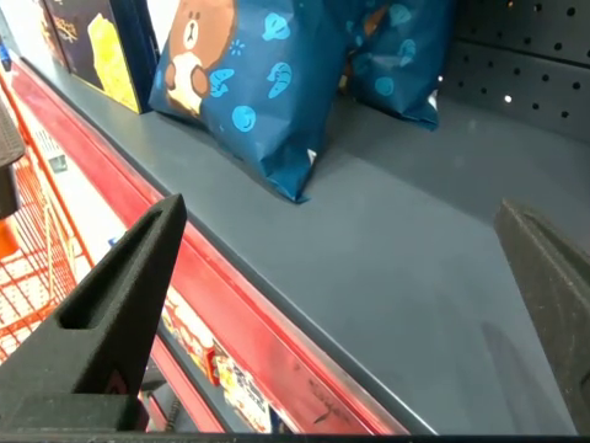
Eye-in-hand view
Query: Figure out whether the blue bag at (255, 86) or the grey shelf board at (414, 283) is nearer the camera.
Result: the grey shelf board
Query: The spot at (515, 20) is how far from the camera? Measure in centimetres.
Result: about 35.0 cm
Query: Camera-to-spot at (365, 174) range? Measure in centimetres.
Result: about 29.2 cm
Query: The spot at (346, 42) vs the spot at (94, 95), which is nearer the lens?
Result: the spot at (346, 42)
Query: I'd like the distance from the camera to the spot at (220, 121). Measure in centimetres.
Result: about 28.4 cm
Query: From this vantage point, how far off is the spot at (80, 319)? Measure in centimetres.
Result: about 8.1 cm
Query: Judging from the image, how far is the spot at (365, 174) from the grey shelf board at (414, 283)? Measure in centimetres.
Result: about 10.3 cm
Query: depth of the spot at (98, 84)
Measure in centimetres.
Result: about 42.5 cm
